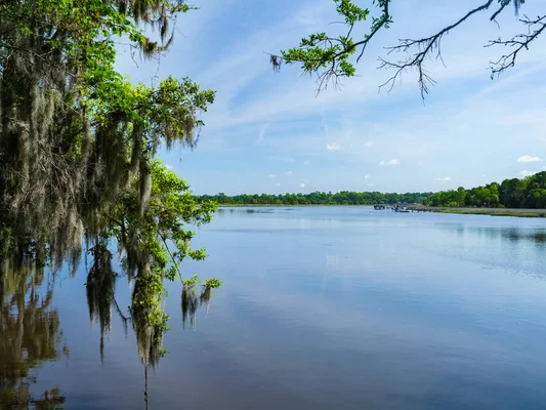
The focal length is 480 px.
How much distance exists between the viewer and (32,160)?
6.72 m

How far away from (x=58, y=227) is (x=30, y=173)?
89 cm

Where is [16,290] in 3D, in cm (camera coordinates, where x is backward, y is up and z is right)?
(-1590, -286, -856)

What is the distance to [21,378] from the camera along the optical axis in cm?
1031

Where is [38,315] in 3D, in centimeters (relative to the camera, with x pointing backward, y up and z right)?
(-1570, -363, -774)

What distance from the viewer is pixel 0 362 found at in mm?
11106

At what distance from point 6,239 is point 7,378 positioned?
12.7ft

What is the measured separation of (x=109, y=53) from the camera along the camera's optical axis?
7943 millimetres

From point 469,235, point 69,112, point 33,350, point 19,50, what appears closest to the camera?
point 19,50

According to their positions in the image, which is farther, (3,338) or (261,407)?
(3,338)

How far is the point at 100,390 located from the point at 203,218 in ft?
13.6

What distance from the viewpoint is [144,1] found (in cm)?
866

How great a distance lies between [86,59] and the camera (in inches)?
296

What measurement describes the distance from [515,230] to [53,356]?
5437 cm

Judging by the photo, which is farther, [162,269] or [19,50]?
[162,269]

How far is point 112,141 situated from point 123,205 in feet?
4.55

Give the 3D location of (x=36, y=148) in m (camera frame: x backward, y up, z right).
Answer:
(-6.70, 0.80, -3.33)

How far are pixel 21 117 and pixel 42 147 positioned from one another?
486 millimetres

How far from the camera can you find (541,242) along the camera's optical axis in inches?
1569

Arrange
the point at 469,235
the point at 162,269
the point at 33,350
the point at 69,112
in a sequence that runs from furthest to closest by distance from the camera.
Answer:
the point at 469,235
the point at 33,350
the point at 162,269
the point at 69,112

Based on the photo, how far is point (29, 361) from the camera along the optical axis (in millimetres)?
11442

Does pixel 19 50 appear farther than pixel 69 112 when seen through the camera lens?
No

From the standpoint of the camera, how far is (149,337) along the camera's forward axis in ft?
26.3
